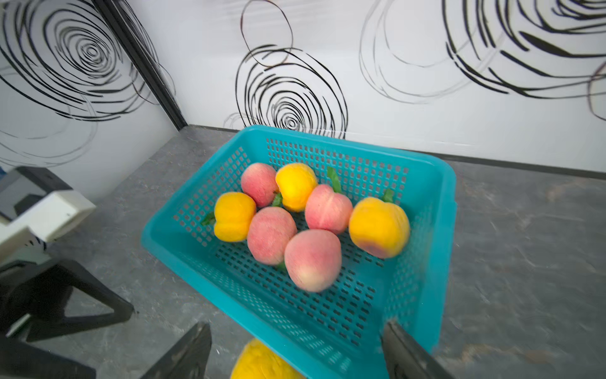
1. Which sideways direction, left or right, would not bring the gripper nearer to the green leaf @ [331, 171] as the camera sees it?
Left
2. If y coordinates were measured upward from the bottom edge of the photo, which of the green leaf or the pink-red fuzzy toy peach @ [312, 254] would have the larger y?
The green leaf
